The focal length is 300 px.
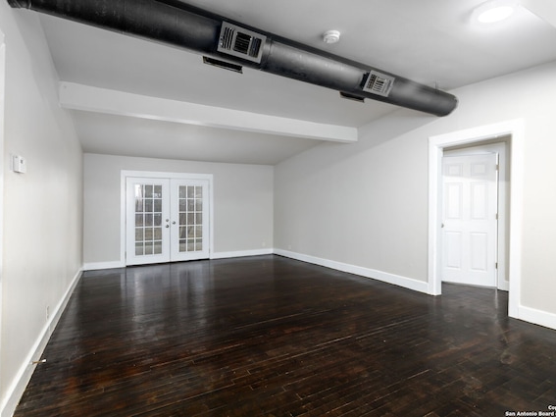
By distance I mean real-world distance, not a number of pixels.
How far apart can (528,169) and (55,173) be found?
202 inches

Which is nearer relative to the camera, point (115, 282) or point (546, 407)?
point (546, 407)

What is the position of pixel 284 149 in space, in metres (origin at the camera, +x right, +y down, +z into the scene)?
(0.15, -1.33, 6.82)

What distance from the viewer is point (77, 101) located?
345 centimetres

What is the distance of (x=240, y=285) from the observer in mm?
4967

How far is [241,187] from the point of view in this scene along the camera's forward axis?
7.91 metres

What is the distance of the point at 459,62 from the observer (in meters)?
3.20

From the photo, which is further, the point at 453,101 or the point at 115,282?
the point at 115,282

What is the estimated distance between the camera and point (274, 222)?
8.30m

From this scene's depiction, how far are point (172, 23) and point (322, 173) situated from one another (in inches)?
187

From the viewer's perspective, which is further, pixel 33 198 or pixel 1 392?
pixel 33 198

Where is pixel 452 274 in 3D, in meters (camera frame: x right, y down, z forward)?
(2.92, 1.10, 5.06)

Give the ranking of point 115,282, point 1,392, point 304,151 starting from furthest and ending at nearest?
point 304,151
point 115,282
point 1,392

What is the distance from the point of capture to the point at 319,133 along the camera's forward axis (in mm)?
5159

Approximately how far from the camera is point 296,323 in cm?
330

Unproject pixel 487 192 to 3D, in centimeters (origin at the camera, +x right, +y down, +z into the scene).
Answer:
(328, -24, 472)

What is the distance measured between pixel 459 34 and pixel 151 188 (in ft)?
20.4

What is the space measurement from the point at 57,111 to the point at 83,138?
220 centimetres

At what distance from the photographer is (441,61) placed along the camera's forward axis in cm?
317

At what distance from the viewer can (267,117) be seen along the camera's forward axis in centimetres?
465

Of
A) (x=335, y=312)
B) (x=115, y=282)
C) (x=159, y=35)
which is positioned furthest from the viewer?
(x=115, y=282)

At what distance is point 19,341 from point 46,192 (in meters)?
1.35

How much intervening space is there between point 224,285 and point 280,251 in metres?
3.13
